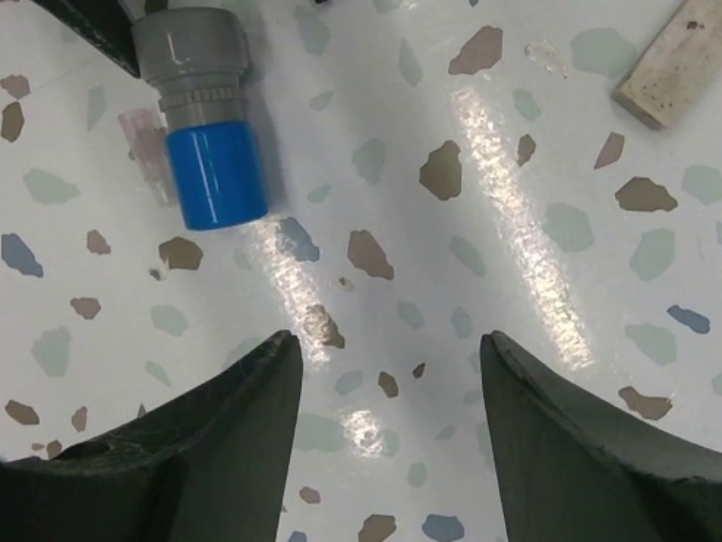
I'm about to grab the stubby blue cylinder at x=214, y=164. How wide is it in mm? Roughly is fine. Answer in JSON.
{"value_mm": 25}
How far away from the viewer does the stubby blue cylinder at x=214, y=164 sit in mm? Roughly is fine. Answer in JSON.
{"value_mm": 174}
